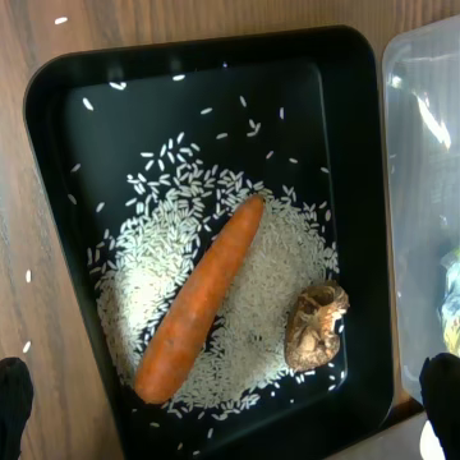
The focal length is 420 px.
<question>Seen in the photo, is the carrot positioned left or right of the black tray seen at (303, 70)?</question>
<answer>Left.</answer>
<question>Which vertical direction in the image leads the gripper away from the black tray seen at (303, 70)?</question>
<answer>Down.</answer>
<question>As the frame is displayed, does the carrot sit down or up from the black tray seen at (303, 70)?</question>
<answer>Down.</answer>
